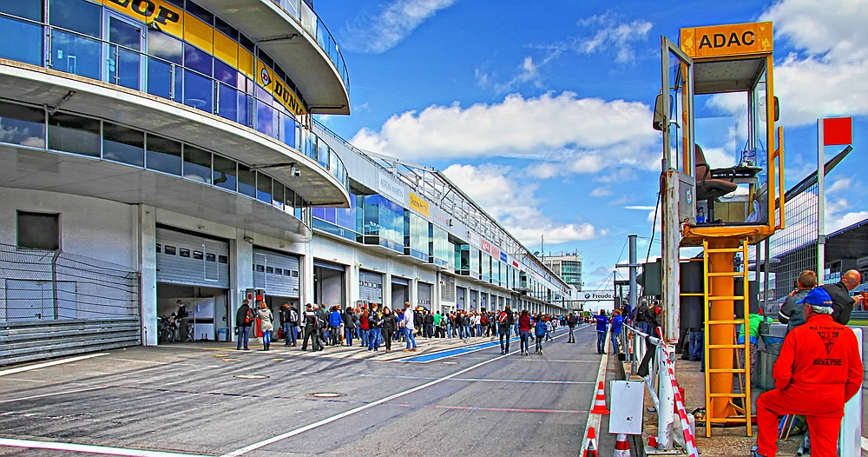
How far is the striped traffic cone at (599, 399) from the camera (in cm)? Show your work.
Edges: (599, 381), (605, 414)
Real size ≈ 36.3 cm
Size in pixels = √((605 − 599)² + (414 − 381)²) = 34 px
Focal length ≈ 680 px
Distance = focal length × real size / size in pixels = 680 × 36.3 / 34 = 726.0 cm
